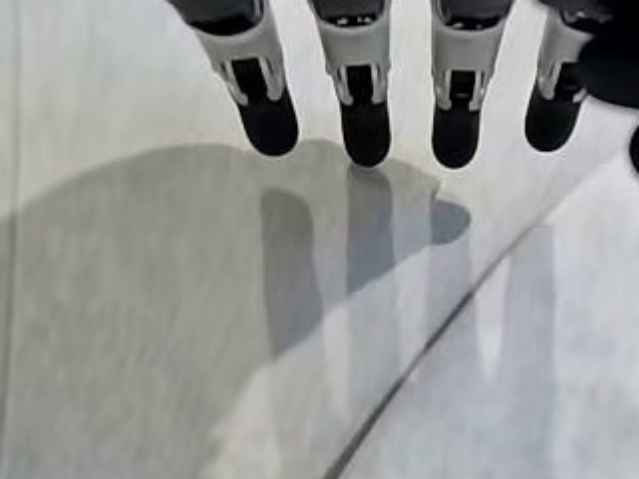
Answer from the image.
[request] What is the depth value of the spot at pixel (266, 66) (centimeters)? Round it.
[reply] 14 cm
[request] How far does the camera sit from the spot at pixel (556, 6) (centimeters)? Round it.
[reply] 7 cm
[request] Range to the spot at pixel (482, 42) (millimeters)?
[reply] 135 mm
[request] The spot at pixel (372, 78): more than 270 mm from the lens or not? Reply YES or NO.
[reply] NO
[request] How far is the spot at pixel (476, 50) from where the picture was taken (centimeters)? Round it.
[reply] 14 cm
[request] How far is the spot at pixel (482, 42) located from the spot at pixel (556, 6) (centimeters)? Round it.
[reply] 7 cm
